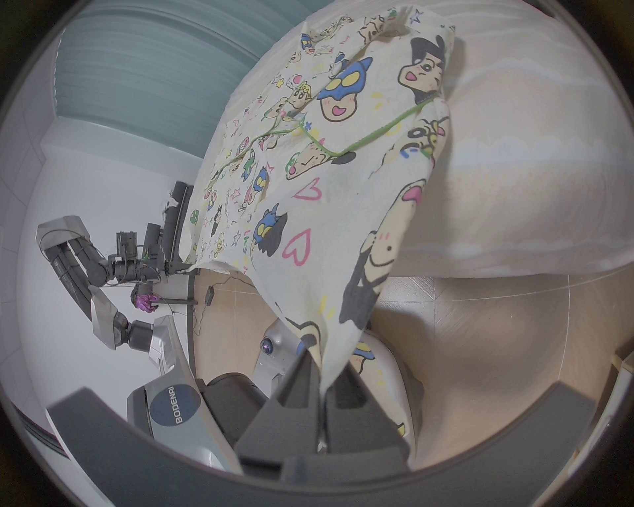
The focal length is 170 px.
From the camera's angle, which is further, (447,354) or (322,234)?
(447,354)

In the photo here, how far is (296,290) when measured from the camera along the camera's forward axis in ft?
0.283

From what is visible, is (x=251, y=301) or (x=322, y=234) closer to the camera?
(x=322, y=234)

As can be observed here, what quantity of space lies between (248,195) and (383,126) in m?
0.179

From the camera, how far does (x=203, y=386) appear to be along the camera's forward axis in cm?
22.3

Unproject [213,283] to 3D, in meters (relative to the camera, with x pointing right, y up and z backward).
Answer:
(-1.027, -0.292, -1.528)

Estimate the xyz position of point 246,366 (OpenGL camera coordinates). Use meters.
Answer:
(-0.466, -0.745, -0.950)

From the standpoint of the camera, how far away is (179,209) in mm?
1771

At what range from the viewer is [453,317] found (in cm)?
37.3

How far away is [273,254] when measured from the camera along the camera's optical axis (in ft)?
0.358

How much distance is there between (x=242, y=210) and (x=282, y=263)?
162 millimetres

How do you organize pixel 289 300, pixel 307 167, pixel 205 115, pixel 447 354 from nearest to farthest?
pixel 289 300, pixel 307 167, pixel 447 354, pixel 205 115

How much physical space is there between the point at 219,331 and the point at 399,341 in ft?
4.711

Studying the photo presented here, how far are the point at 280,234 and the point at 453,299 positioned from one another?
1.680ft

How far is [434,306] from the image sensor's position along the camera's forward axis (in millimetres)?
413

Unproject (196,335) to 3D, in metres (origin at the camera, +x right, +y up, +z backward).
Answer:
(-1.529, -1.045, -1.767)

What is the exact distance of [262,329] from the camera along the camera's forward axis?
2.909ft

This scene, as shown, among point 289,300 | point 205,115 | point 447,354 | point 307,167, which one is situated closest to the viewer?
point 289,300

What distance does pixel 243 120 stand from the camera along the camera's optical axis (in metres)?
0.350

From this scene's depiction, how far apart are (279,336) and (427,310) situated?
411 millimetres

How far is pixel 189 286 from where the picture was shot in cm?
201.3

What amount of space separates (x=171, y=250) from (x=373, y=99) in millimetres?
2455

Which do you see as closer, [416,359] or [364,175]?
[364,175]
